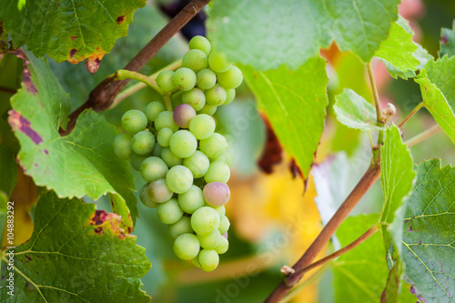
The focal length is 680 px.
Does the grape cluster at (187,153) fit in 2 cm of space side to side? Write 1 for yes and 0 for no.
0
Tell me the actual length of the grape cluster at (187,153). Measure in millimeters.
Roughly 100 mm at its longest.
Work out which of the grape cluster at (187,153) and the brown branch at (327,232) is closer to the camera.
the grape cluster
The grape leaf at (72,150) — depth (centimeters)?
Roughly 31.0 cm.
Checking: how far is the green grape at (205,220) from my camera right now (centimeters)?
The depth is 29.8 cm.
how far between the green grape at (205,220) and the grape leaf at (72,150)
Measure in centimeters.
Looks like 7.0 cm.
